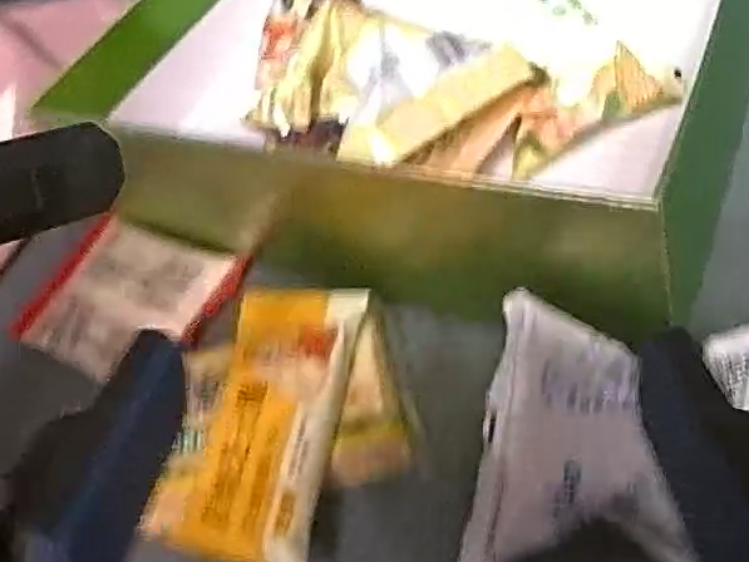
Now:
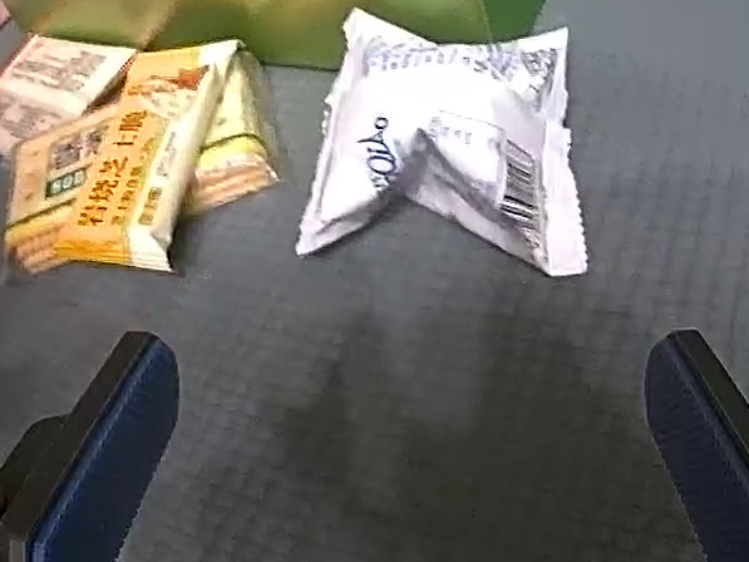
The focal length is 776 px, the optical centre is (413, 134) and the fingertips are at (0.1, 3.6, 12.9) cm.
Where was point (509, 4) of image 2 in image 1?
[688, 270]
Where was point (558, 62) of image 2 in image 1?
out of view
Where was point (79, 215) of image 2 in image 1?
[200, 509]
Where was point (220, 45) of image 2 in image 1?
[348, 296]
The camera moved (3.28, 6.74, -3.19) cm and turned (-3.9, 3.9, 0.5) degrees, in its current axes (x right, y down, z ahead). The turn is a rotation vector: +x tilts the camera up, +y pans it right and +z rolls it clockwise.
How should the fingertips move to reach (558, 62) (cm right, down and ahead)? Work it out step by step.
Match in image 1: out of view, so can't triangulate
Depth by eye ~ 22.1 cm
Right of the camera = (x - centre x) * depth / focal length = (558 - 413) * 22.1 / 776 = 4.1 cm
Down from the camera = (y - centre y) * depth / focal length = (62 - 134) * 22.1 / 776 = -2.1 cm
From the fingertips = (right, down, depth) - fingertips = (4.1, -2.1, 22.1) - (0.1, 3.6, 12.9) = (4.0, -5.7, 9.2) cm
Between the fingers? no
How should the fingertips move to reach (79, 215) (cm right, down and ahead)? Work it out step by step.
Match in image 1: (200, 509)
Lens distortion: too large to triangulate
Depth by eye ~ 22.7 cm
Right of the camera ~ -10.5 cm
Down from the camera ~ 2.5 cm
From the fingertips = (right, down, depth) - fingertips = (-10.5, 2.5, 22.7) - (0.1, 3.6, 12.9) = (-10.6, -1.1, 9.8) cm
Between the fingers? no
